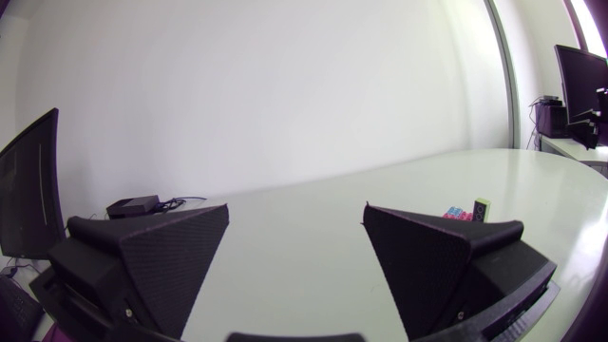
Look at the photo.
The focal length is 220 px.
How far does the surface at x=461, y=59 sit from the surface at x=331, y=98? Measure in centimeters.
76.7 cm
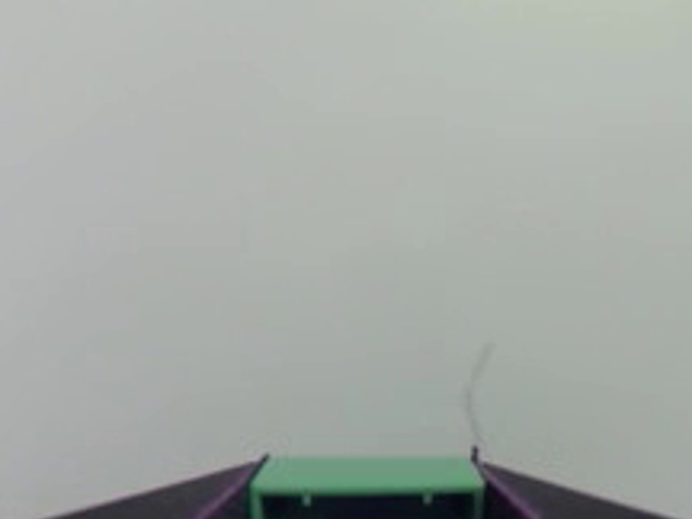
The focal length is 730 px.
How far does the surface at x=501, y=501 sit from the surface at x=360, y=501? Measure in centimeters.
2.2 cm
